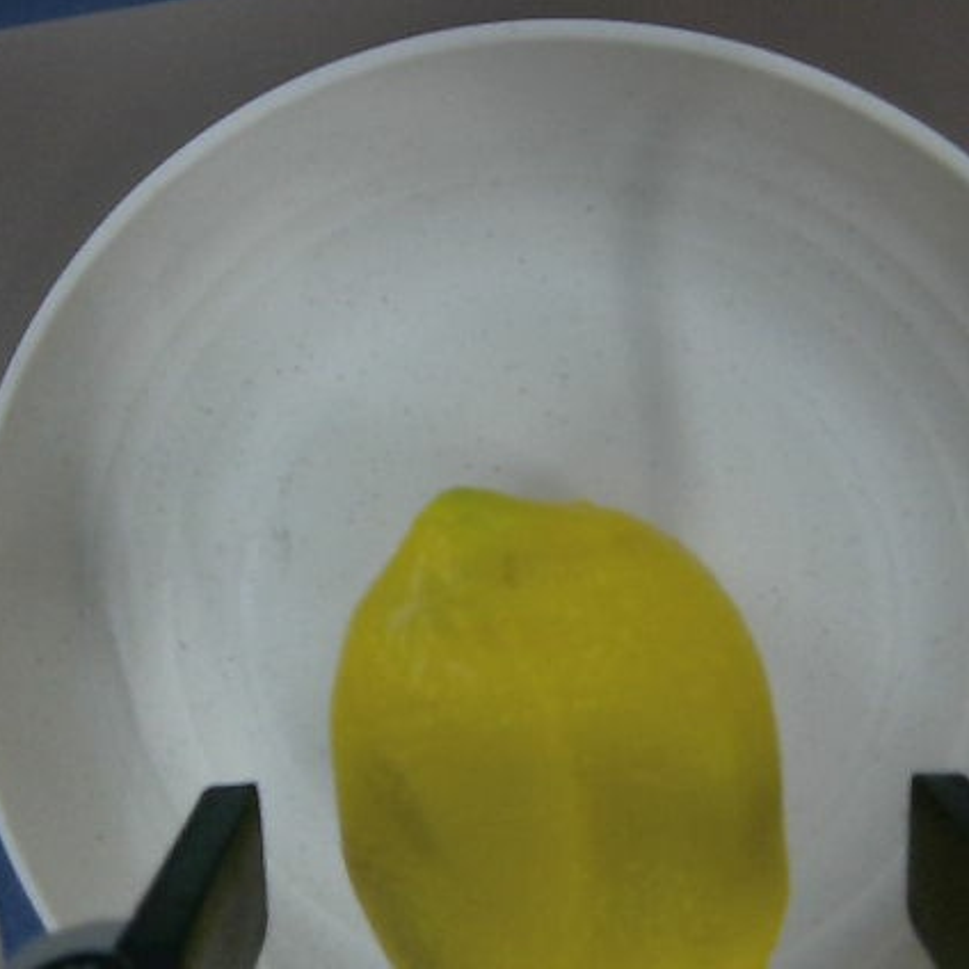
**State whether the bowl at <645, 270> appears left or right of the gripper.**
Right

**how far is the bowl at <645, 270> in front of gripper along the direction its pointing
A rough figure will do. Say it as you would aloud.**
Three centimetres

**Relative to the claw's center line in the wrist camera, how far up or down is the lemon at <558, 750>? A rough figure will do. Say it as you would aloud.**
Up: two centimetres

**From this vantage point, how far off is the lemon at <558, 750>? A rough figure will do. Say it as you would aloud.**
Fourteen centimetres

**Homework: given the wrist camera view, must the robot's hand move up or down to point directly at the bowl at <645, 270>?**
Up

